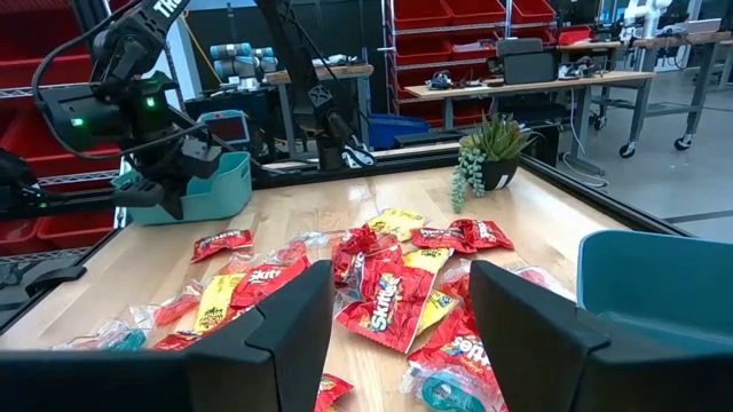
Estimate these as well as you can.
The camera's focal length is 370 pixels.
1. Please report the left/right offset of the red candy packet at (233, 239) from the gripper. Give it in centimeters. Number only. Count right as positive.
-19.8
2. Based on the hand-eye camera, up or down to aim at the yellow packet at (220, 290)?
down
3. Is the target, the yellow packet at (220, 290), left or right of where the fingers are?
left
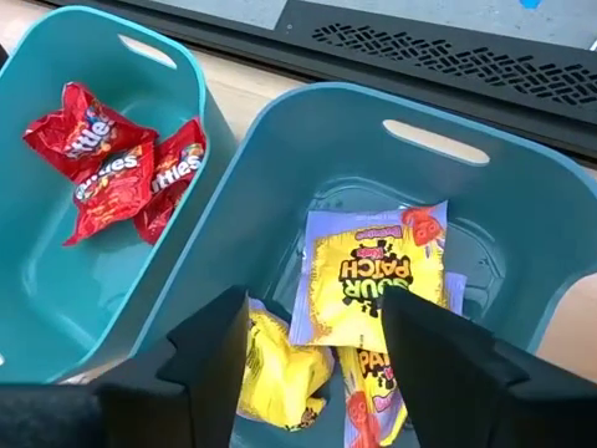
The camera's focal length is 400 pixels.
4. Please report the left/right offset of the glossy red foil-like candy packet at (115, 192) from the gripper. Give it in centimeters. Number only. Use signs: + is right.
-11.7
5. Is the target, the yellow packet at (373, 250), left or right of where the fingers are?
right
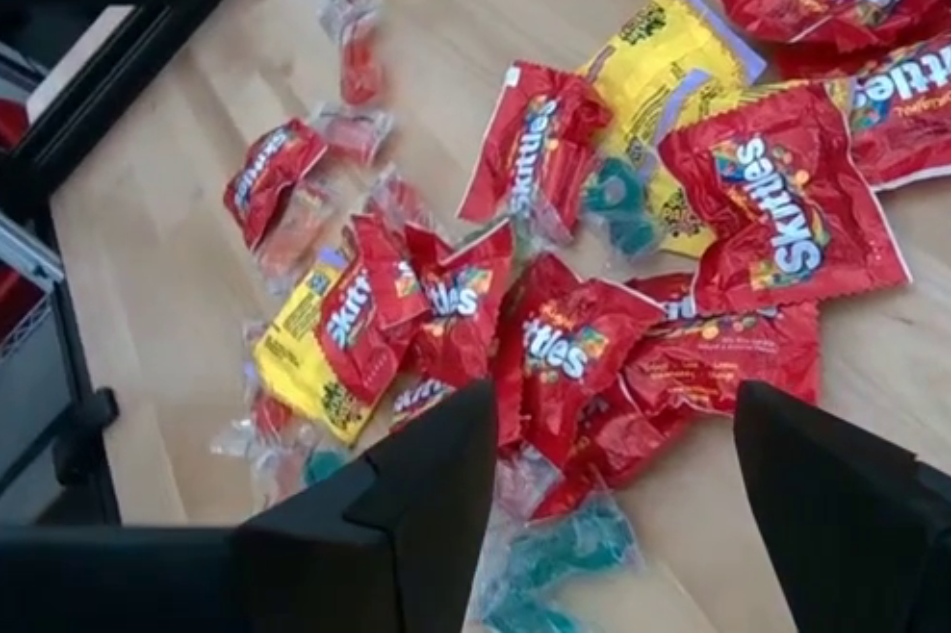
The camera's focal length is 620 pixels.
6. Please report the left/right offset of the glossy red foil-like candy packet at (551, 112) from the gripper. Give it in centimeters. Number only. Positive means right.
-1.5
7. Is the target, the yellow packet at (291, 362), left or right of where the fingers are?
left
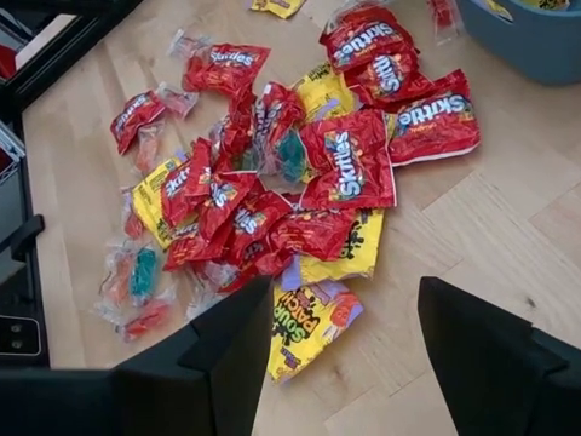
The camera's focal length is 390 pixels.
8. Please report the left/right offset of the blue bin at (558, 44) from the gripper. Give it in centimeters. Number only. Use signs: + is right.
13.7
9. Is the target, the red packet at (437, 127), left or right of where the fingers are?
right
